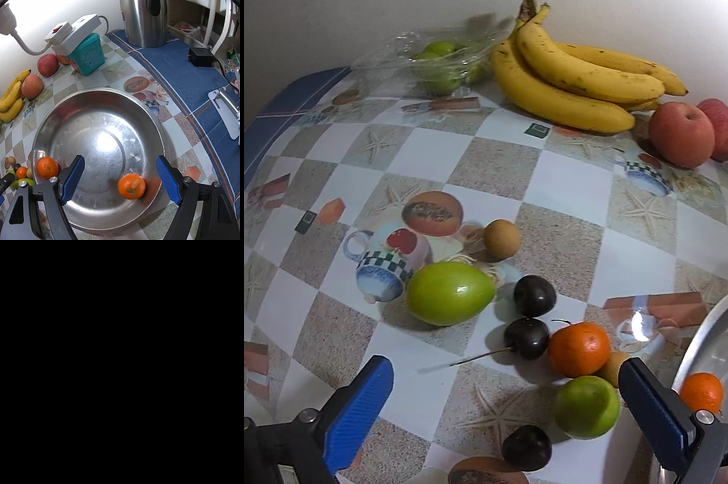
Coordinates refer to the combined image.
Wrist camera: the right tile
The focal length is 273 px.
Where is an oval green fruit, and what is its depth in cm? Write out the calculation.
Location: (450, 293)
Opposite edges: (441, 260), (460, 322)
Size in the image = √((460 − 441)² + (322 − 260)²) = 65 px
Physical size ≈ 3.9 cm
Distance from the camera = focal length × physical size ÷ size in the image = 273 × 3.9 ÷ 65 = 16.4 cm
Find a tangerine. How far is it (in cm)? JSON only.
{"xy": [580, 349], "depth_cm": 13.7}
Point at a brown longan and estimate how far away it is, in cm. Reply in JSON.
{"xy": [502, 240], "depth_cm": 17.5}
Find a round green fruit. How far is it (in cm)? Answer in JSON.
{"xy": [586, 407], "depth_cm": 11.3}
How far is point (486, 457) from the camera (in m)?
0.145
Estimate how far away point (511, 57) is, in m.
0.219
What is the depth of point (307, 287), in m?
0.187
